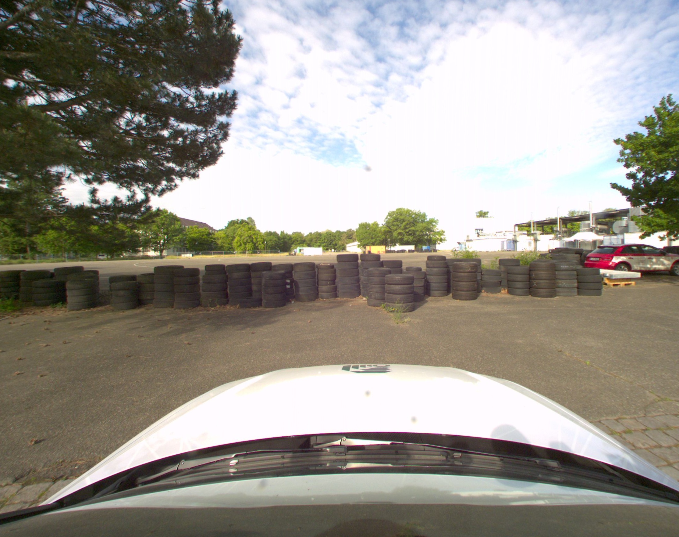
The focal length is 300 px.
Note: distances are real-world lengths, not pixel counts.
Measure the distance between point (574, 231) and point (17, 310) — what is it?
7997 cm

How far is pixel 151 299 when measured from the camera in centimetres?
917

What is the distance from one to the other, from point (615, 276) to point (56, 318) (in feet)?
54.8

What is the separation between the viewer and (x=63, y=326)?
22.8ft

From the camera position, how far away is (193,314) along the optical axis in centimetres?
783

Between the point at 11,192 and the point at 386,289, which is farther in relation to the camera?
the point at 11,192

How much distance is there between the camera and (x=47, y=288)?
9.56 m

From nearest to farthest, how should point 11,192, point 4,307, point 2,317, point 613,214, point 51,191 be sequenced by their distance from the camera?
point 51,191 < point 2,317 < point 4,307 < point 11,192 < point 613,214

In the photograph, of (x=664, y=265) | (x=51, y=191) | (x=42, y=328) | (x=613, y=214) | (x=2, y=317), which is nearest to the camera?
(x=51, y=191)

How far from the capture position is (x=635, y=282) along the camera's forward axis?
10.4m

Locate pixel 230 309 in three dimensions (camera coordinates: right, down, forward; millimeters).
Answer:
(-2811, 1048, 8089)

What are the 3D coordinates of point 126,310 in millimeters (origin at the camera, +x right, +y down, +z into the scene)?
(-5758, 1116, 8629)

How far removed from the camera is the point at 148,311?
846cm

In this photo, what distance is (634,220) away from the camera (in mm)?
9262

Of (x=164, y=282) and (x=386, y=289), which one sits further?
(x=164, y=282)

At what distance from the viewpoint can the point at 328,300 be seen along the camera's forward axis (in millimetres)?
8792

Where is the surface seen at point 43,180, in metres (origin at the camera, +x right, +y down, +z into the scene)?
(-4.91, -1.46, 5.28)

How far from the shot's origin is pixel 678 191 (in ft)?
27.6

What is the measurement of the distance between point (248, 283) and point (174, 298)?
83.7 inches

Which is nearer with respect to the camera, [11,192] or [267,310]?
[267,310]

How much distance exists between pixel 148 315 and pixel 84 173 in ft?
11.8

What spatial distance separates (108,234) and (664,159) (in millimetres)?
18246

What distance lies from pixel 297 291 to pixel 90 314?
17.4 feet
